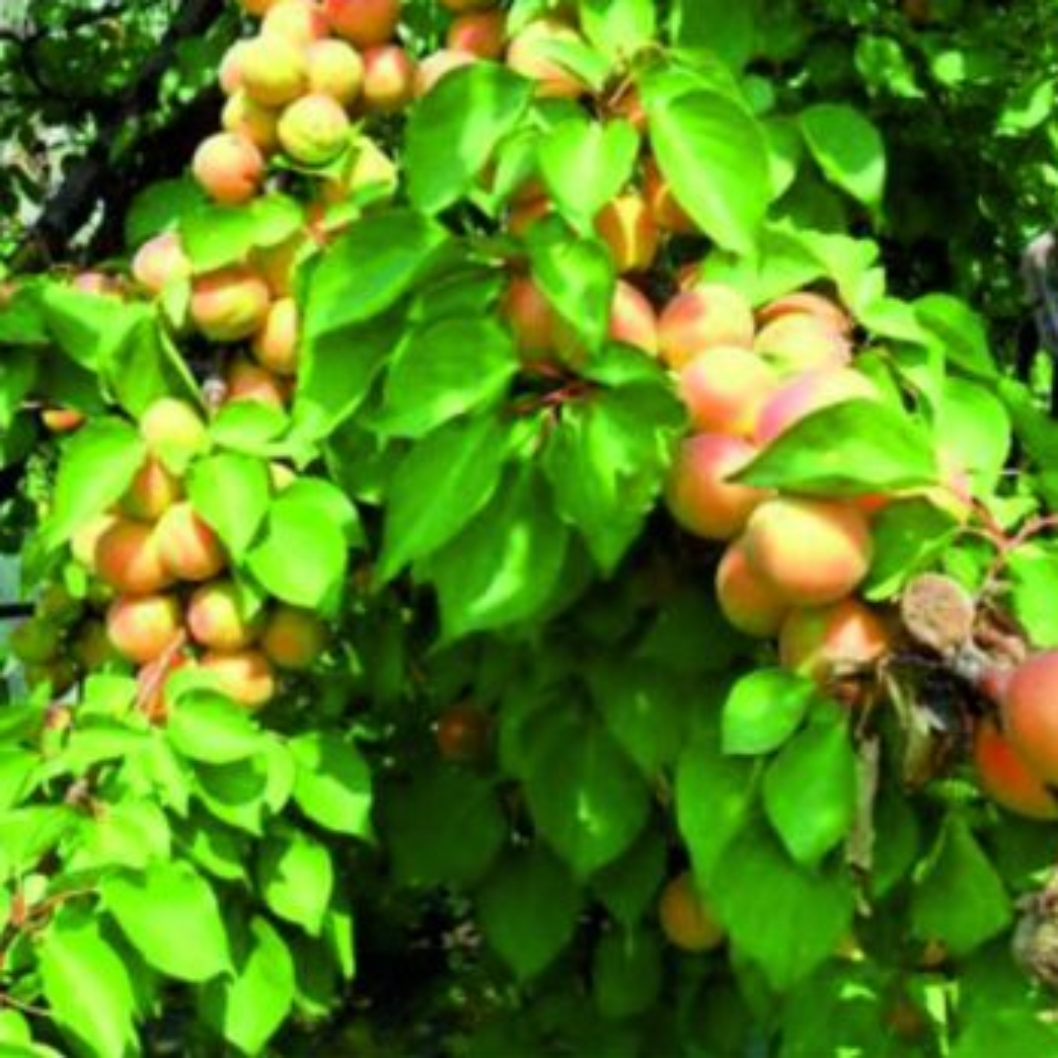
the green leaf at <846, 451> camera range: 25.5 inches
